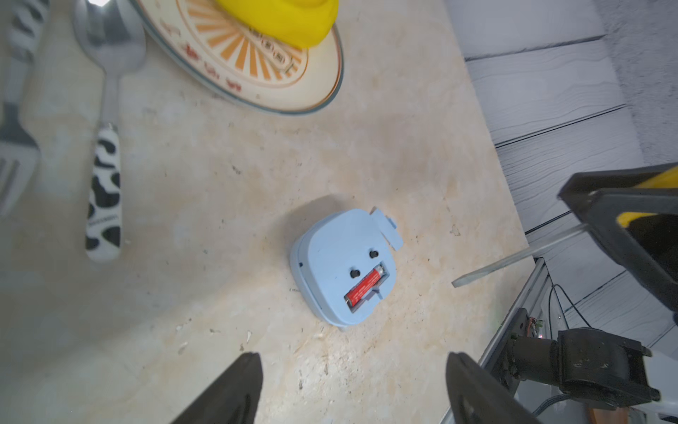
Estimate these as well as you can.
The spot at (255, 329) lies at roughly 7.5 inches from the camera.
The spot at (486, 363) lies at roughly 14.1 inches from the camera.
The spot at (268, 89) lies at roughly 9.1 inches from the camera.
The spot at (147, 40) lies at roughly 7.2 inches from the camera.
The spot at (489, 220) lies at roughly 18.7 inches from the camera.
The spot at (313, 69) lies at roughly 10.4 inches from the camera.
